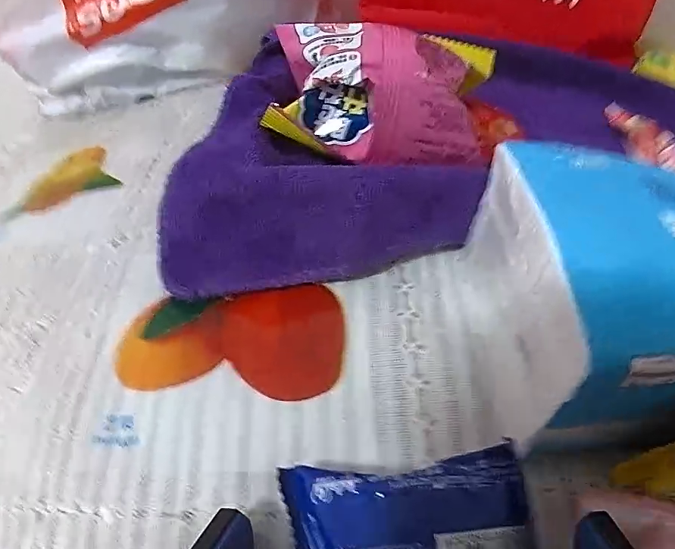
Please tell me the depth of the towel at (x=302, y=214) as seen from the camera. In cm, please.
15.9 centimeters.

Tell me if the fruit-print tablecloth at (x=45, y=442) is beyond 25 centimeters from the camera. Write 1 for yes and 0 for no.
0

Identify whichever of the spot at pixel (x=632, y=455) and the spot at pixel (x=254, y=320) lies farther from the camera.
The spot at pixel (x=254, y=320).

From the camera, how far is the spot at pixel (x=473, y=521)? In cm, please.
9.4 centimeters.

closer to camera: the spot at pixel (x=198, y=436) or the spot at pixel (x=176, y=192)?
The spot at pixel (x=198, y=436).

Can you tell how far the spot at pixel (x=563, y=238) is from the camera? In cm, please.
10.2 centimeters.

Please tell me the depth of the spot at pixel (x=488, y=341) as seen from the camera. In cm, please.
14.5 centimeters.

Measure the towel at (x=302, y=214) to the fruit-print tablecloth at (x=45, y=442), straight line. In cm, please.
11.8 centimeters.

